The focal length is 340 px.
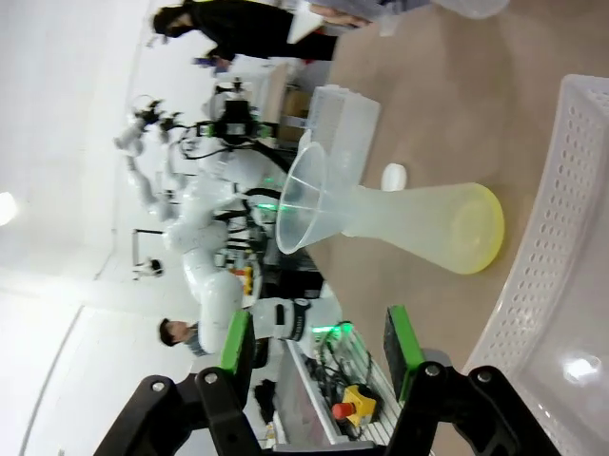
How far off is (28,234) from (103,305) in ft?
5.711

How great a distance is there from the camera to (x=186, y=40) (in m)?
3.459

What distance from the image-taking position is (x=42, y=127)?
127.02 inches

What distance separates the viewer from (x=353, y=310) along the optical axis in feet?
2.092

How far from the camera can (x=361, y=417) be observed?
70.7 cm

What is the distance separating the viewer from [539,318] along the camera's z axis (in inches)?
10.08

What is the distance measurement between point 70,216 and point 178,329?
2.598 m

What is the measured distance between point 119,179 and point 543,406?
15.276ft

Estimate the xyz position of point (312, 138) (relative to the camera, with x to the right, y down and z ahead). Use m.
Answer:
(0.013, -0.234, 0.810)

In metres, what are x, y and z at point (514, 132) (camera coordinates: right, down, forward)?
(0.228, -0.113, 0.318)

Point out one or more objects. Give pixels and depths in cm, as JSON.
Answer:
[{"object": "flask", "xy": [419, 223], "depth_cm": 30.7}]

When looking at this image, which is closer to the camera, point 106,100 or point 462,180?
point 462,180

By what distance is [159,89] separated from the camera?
11.892ft

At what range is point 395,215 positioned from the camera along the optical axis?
0.299 meters

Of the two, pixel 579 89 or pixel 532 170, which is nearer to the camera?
pixel 579 89

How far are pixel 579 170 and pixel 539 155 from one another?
0.085m

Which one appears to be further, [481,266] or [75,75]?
[75,75]

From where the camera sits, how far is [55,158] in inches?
136.24
